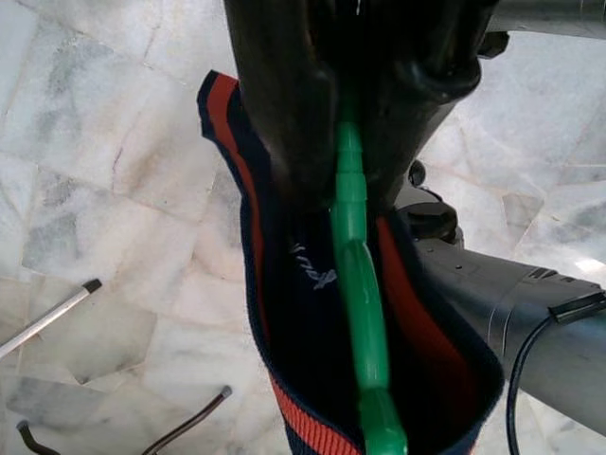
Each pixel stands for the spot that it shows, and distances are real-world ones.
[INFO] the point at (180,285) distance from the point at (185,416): 44.2 centimeters
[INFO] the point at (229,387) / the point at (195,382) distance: 9.2 centimeters
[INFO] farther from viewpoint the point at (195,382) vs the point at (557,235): the point at (195,382)
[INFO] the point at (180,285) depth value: 88.1 centimeters
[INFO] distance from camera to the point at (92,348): 95.1 centimeters
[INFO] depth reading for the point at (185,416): 106.5 centimeters
